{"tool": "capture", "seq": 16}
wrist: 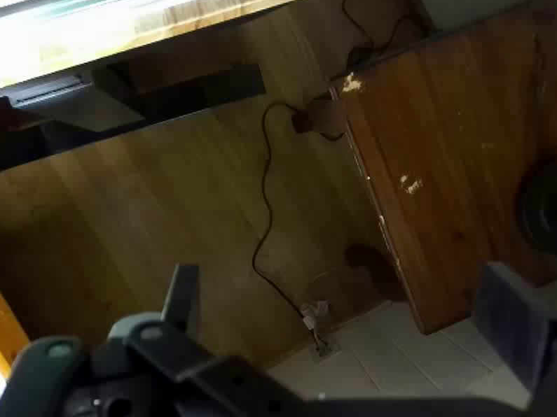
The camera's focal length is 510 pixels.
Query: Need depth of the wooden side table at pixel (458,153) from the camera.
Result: 0.745 metres
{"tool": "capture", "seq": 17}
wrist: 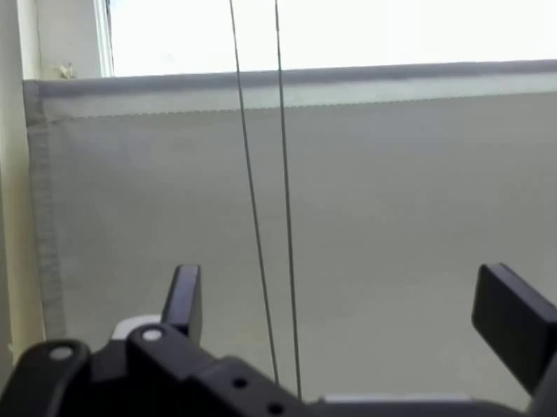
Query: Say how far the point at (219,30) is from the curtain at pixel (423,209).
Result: 0.195 metres
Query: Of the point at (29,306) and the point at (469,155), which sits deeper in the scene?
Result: The point at (469,155)
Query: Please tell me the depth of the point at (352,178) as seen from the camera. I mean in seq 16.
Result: 1.234 metres
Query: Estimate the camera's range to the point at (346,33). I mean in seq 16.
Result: 1.196 metres
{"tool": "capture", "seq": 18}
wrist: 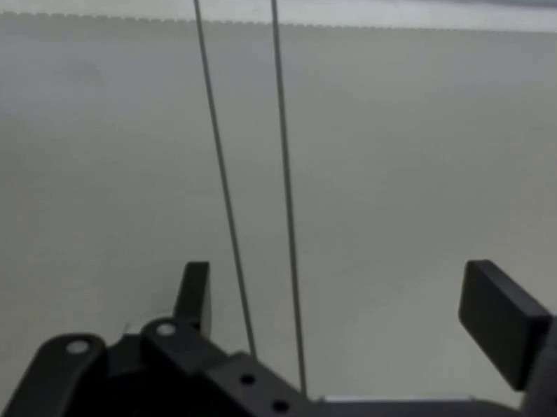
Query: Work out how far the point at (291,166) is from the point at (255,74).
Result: 0.038 metres
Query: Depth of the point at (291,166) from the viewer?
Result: 0.200 metres
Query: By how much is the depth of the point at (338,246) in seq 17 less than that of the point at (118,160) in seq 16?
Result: 0.882 metres
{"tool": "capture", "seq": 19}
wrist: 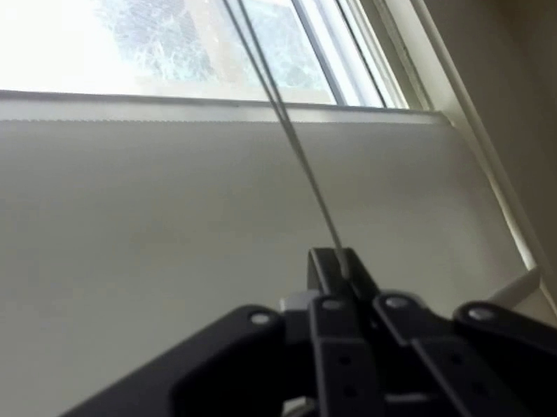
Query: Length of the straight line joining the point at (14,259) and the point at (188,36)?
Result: 0.409 metres
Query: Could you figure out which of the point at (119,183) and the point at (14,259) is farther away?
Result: The point at (119,183)
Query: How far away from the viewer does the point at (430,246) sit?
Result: 0.489 metres
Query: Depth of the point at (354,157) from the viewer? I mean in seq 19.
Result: 0.455 metres
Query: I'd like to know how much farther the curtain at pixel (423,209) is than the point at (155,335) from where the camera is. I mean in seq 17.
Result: 0.188 metres
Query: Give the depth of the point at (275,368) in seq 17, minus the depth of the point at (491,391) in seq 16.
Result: -0.454 metres
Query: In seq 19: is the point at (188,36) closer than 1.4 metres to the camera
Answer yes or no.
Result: Yes
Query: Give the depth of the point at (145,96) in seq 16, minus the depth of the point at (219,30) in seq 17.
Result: 0.699 metres
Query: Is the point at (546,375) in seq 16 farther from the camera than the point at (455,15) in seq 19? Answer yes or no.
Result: No
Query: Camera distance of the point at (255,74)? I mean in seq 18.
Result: 0.199 metres
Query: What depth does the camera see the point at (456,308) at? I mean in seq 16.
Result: 0.773 metres
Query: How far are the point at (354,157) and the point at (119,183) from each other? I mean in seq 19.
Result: 0.247 metres
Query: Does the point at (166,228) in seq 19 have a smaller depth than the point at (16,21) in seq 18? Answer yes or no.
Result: No
